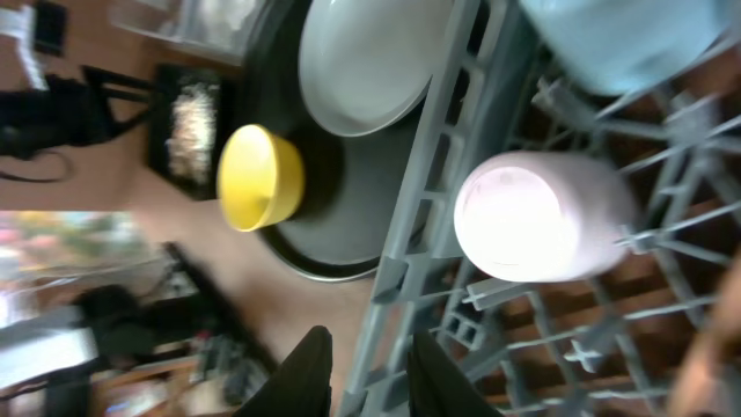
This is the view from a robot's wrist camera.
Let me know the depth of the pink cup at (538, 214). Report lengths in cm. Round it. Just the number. 16
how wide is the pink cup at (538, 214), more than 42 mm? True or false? True.
